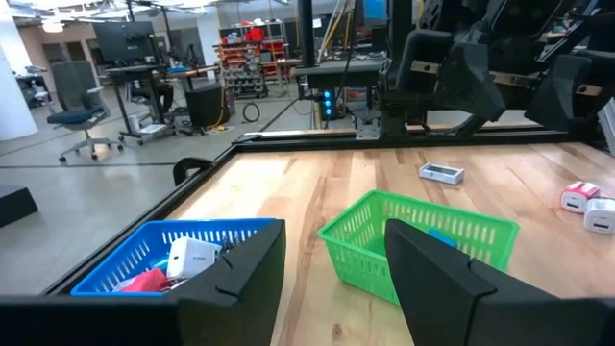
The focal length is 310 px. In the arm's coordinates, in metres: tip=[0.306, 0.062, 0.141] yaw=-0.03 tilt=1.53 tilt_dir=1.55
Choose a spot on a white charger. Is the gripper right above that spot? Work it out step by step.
White charger: pixel (599, 221)
Where the gripper would land: below the image
Offset right in the image ≈ 0.295 m
Offset up in the image ≈ 0.204 m
Image right, in the arm's axes = (cos(yaw), sin(yaw)) = (cos(-0.03), sin(-0.03)) = (1.000, -0.030)
Image up, in the arm's axes = (-sin(yaw), cos(yaw)) = (0.030, 1.000)
Move = offset right × image right + offset up × image up = 0.295 × (1.000, -0.030) + 0.204 × (0.030, 1.000) = (0.301, 0.195) m
Target = tip + move = (0.306, 0.062) + (0.301, 0.195) = (0.607, 0.257) m
Distance to move = √(0.301² + 0.195²) = 0.359 m
Lined up (within 0.02 m)? 0.359 ≥ 0.02, so no
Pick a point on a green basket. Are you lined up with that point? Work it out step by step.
Green basket: pixel (483, 234)
Where the gripper would land: below the image
Offset right in the image ≈ 0.142 m
Offset up in the image ≈ 0.156 m
Image right, in the arm's axes = (cos(yaw), sin(yaw)) = (cos(-0.03), sin(-0.03)) = (1.000, -0.030)
Image up, in the arm's axes = (-sin(yaw), cos(yaw)) = (0.030, 1.000)
Move = offset right × image right + offset up × image up = 0.142 × (1.000, -0.030) + 0.156 × (0.030, 1.000) = (0.147, 0.152) m
Target = tip + move = (0.306, 0.062) + (0.147, 0.152) = (0.453, 0.214) m
Distance to move = √(0.147² + 0.152²) = 0.211 m
Lined up (within 0.02 m)? 0.211 ≥ 0.02, so no
